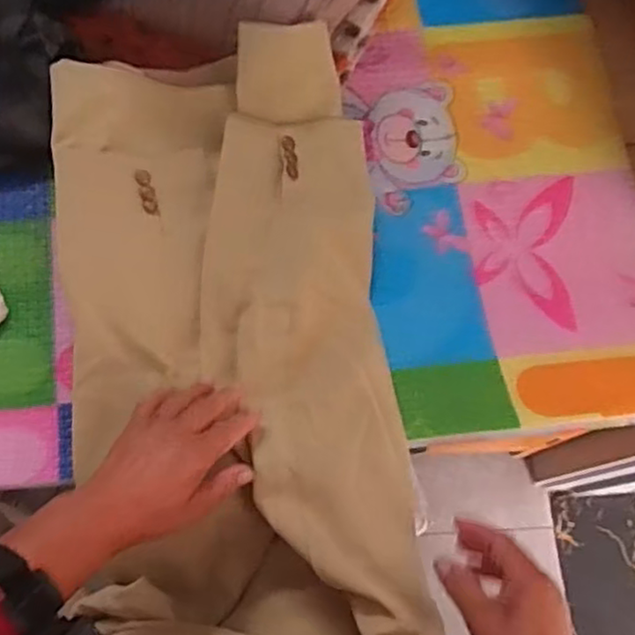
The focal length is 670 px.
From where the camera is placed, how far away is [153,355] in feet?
1.87

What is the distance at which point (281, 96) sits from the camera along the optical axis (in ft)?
2.19

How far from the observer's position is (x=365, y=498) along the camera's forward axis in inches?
20.96

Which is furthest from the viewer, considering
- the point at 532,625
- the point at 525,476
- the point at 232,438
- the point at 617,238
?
the point at 525,476

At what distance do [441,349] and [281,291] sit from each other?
6.28 inches

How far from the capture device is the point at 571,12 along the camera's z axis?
0.80m

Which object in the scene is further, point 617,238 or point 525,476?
point 525,476

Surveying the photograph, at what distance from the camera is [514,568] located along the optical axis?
473 millimetres

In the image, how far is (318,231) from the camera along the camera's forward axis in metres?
0.62

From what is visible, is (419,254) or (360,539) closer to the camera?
(360,539)

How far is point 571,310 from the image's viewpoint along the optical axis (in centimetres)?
66.8

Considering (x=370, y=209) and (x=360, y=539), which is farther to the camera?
(x=370, y=209)

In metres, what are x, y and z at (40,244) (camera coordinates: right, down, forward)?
(-0.266, -0.070, 0.633)

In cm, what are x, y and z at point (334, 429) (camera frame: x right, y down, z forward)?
(1.3, 9.3, 55.5)

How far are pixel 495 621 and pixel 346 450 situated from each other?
0.17 meters

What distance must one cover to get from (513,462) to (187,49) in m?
0.81

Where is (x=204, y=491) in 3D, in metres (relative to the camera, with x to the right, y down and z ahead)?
(-0.083, 0.129, 0.485)

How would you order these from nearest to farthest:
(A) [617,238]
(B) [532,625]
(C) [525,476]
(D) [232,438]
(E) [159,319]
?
(B) [532,625]
(D) [232,438]
(E) [159,319]
(A) [617,238]
(C) [525,476]

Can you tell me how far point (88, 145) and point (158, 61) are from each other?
14.5cm

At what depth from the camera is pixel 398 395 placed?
1.993 ft

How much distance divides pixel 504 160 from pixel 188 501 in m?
0.48

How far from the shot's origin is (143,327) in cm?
57.5

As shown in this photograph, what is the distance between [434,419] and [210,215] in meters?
0.27
